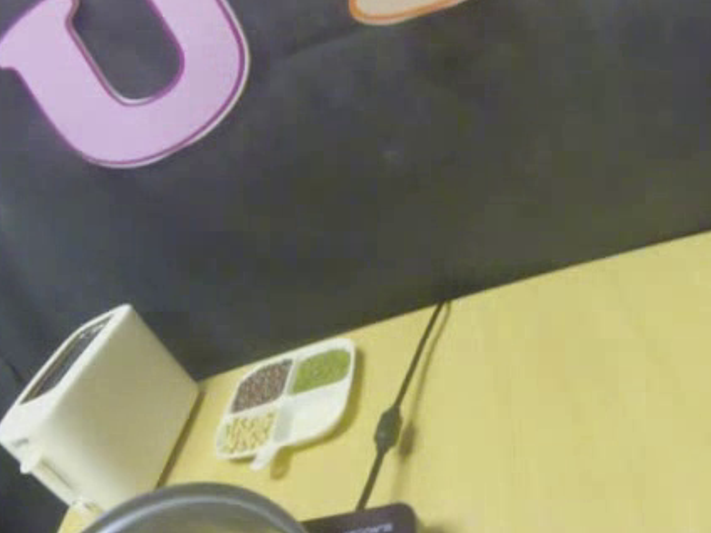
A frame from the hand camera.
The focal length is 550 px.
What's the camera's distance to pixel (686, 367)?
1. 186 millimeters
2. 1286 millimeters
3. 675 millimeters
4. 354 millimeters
4
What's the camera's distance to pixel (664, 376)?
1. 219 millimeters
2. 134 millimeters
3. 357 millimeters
3
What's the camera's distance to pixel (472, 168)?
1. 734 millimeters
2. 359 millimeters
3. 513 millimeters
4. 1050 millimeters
3
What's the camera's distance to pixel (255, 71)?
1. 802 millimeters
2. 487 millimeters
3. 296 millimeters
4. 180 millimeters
2
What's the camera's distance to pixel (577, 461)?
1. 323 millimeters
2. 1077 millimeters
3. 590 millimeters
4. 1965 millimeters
1
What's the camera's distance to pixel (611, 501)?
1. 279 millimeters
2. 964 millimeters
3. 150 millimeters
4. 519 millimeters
1
